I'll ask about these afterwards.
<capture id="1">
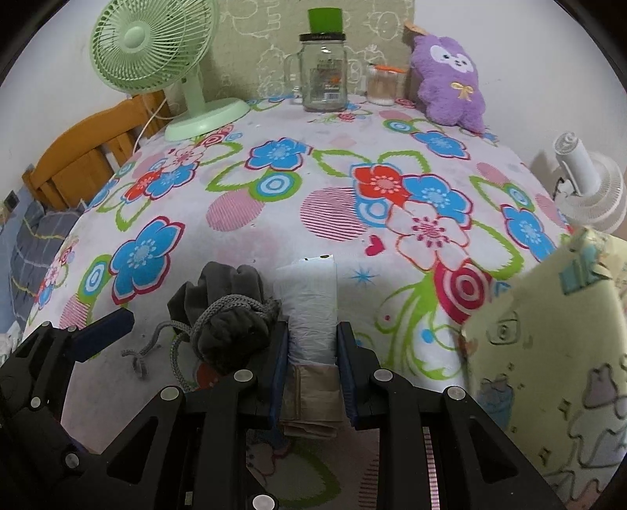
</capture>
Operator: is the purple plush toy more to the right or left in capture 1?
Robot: right
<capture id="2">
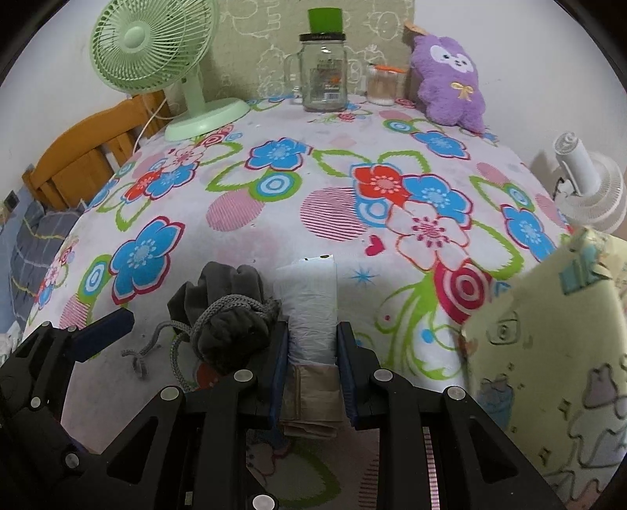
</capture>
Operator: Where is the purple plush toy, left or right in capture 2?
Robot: right
